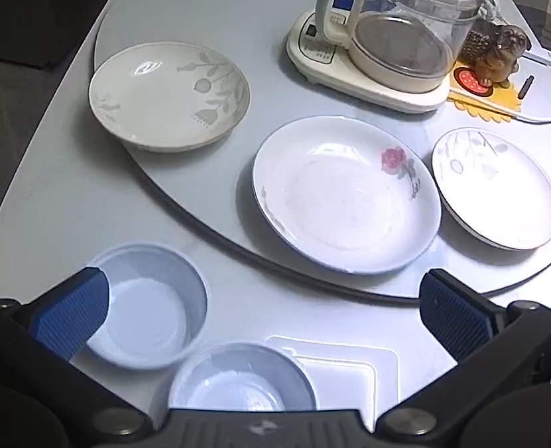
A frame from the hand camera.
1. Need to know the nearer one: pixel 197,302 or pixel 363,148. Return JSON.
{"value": "pixel 197,302"}
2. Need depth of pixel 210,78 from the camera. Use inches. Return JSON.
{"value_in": 23.0}
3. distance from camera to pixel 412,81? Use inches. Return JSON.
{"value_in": 23.3}
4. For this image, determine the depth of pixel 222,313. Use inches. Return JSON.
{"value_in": 17.9}
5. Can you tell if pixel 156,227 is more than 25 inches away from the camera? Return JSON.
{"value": false}
